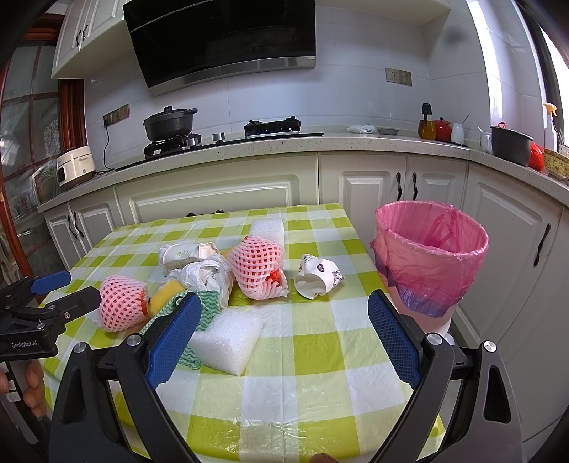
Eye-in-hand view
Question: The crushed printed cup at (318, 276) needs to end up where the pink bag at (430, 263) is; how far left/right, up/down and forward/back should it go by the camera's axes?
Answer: right: 16.7 cm / up: 1.3 cm / back: 1.8 cm

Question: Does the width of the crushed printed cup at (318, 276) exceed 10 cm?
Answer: no

